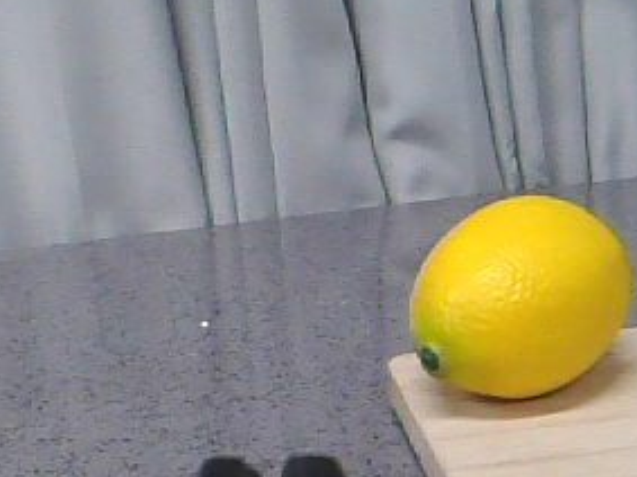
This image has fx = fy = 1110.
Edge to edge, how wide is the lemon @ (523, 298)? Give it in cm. 6.9 centimeters
